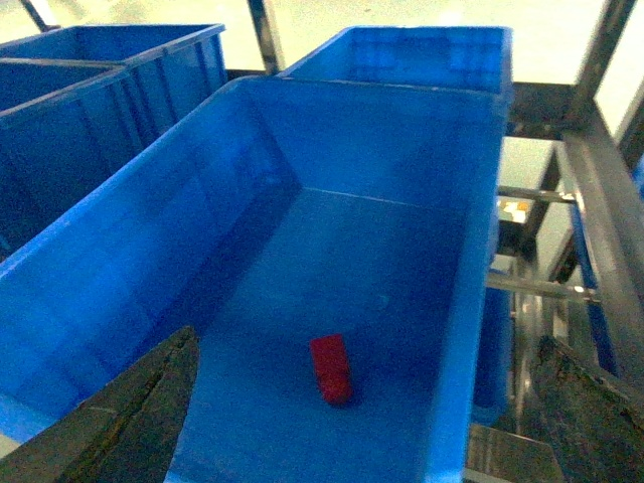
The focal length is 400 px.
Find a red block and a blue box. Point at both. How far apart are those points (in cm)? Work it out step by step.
Red block: pixel (331, 367), depth ≈ 35.7 cm
Blue box: pixel (130, 251), depth ≈ 38.5 cm
Gap across the image ≈ 21.9 cm
Depth gap = 38.5 - 35.7 = 2.8 cm
Total distance = sqrt(gap across the image^2 + depth gap^2) = sqrt(21.9^2 + 2.8^2) = 22.1 cm
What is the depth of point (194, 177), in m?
0.454
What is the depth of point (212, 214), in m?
0.501
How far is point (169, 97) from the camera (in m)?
0.817
